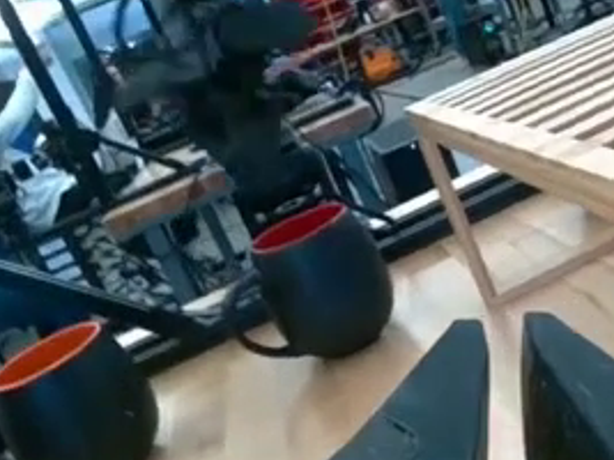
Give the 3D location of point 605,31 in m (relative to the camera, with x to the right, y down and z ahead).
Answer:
(0.207, -0.138, 0.493)

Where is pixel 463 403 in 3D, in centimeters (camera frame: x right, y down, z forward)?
(1.6, 1.8, 7.6)

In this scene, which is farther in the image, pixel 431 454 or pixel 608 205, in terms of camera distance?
pixel 608 205

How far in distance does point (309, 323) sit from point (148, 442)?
15.0 centimetres

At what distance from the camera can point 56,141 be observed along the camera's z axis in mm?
2560

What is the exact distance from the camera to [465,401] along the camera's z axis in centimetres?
7.7

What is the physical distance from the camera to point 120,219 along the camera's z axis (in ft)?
7.044

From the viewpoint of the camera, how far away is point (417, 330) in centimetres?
59.3

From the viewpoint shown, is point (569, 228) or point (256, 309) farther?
point (256, 309)

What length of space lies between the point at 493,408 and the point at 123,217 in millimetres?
1820

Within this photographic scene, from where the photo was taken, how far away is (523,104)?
385 millimetres

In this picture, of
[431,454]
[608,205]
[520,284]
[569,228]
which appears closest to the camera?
[431,454]

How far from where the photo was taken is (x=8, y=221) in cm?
228.3

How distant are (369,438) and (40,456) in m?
0.541

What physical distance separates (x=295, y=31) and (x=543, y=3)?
15.700 feet

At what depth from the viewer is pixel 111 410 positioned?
22.36 inches

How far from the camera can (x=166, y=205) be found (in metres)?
2.122

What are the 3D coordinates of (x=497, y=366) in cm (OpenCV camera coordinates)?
(12.8, 9.2, 48.7)

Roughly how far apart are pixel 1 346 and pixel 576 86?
2.049ft

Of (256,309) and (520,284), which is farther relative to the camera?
(256,309)

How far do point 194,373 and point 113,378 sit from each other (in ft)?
0.517

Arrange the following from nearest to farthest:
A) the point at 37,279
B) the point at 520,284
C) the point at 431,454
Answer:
the point at 431,454 → the point at 520,284 → the point at 37,279

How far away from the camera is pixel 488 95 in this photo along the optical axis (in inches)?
17.59
